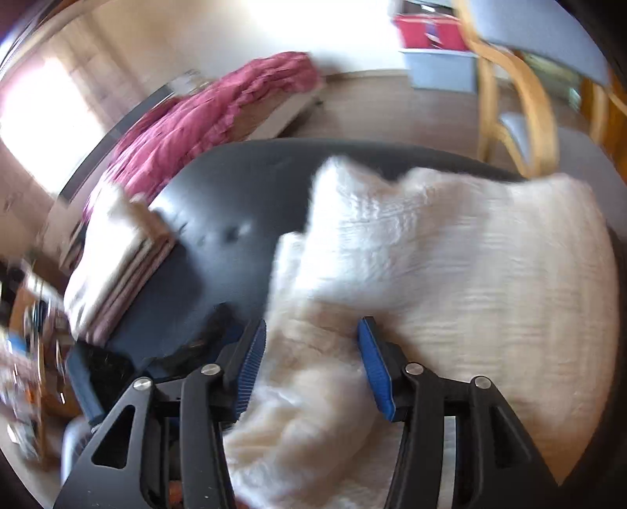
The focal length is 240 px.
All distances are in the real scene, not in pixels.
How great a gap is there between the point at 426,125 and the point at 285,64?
885 mm

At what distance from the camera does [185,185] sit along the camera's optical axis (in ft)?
1.34

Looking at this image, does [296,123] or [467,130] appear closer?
[467,130]

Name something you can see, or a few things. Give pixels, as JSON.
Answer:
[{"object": "white sweater", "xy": [451, 251]}]

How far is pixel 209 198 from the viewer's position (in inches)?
13.20

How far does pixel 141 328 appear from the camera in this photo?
0.812 ft

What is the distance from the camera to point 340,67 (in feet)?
5.50

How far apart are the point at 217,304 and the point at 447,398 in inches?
8.31

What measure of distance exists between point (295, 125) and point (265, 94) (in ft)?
1.53

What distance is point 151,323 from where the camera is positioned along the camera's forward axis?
0.805 feet

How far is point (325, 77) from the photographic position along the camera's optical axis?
6.013 ft

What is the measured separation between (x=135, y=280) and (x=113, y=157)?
87.51 inches

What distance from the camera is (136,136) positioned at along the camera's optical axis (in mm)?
1596

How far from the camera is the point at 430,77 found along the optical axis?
3.781 ft

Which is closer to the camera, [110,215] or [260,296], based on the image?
[260,296]

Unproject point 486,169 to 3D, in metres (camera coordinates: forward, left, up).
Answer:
(0.195, -0.191, 0.100)

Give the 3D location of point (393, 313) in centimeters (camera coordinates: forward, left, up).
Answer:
(12.5, -4.6, -2.9)

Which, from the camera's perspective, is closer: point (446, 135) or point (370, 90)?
point (446, 135)
